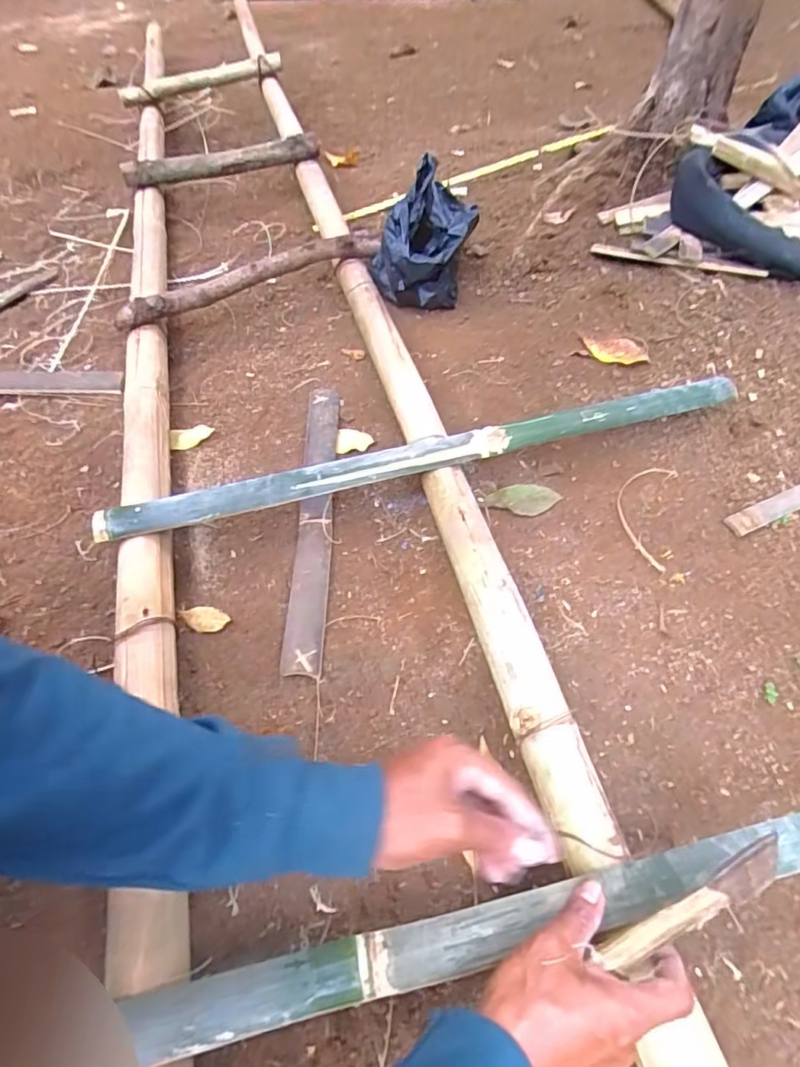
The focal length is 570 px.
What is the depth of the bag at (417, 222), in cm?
85.2
